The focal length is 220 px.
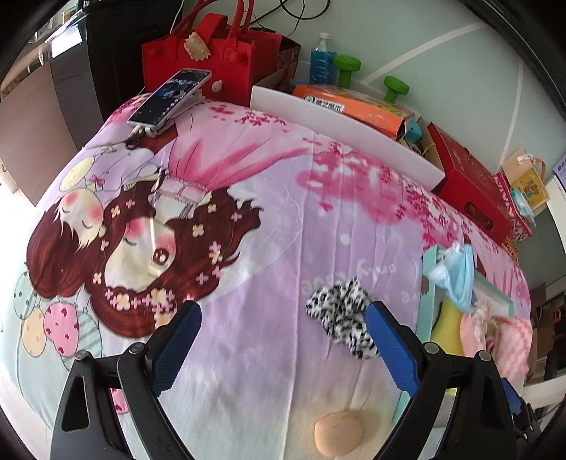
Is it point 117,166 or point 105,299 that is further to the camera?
point 117,166

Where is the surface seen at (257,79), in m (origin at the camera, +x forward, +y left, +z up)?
(0.332, 0.048, 0.319)

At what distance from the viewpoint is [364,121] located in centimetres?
32.7

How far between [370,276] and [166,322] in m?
0.22

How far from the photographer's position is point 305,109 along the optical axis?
33.4 cm

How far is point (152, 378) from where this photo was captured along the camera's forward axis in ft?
0.18

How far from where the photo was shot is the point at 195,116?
0.30 meters

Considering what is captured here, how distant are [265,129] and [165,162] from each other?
16.2 centimetres

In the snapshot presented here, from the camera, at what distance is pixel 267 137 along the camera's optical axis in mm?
301

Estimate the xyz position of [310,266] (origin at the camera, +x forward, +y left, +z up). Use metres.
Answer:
(0.220, -0.029, -0.023)

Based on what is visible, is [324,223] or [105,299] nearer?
[105,299]

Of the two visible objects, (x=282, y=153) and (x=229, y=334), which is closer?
(x=229, y=334)

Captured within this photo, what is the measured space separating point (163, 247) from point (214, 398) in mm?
151

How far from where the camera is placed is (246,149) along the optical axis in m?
0.28

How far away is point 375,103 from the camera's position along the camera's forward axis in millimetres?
337

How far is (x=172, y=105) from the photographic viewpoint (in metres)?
0.26

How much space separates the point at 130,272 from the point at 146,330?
2.33 inches

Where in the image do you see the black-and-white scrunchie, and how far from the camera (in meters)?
[341, 318], 0.168 meters
